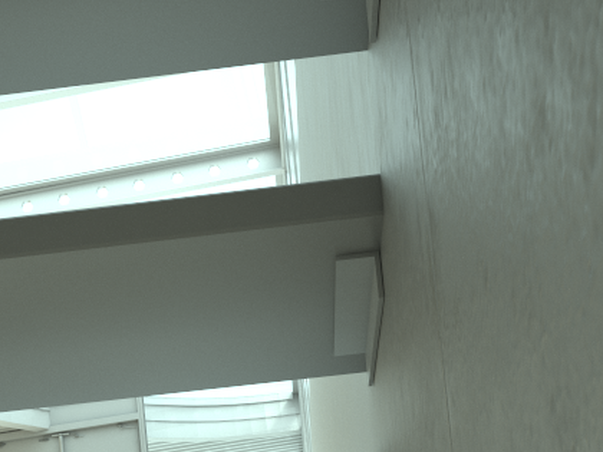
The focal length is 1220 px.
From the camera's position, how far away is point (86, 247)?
1.25 meters

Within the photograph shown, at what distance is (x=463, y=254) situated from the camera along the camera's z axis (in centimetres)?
74

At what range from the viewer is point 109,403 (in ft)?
49.1

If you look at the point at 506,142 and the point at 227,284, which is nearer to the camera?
the point at 506,142

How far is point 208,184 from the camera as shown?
33.9 ft

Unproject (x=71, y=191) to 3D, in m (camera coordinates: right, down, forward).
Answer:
(-1.81, -0.25, 10.35)

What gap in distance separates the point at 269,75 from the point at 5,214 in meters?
2.42

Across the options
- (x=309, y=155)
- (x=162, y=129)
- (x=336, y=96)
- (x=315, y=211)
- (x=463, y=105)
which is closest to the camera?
(x=463, y=105)

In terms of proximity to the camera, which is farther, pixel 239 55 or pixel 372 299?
pixel 372 299

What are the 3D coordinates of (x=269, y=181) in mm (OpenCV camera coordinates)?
(-270, -337, 11047)

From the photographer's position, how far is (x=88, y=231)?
1.25 m

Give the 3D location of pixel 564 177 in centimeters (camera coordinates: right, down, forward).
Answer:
(9, -2, 48)

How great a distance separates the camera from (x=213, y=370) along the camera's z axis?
162 cm

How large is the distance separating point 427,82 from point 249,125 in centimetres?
928

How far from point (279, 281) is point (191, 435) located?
13.7 m

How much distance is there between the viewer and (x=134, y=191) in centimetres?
1033

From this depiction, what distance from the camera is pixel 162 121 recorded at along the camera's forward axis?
981cm

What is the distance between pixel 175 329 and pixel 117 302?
0.11 m

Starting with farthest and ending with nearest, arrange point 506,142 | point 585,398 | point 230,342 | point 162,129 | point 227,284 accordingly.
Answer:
point 162,129, point 230,342, point 227,284, point 506,142, point 585,398

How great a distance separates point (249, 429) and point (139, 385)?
13329 millimetres

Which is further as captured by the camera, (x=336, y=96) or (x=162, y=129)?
(x=162, y=129)

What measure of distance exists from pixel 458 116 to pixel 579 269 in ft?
0.93

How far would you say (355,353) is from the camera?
1.60 metres
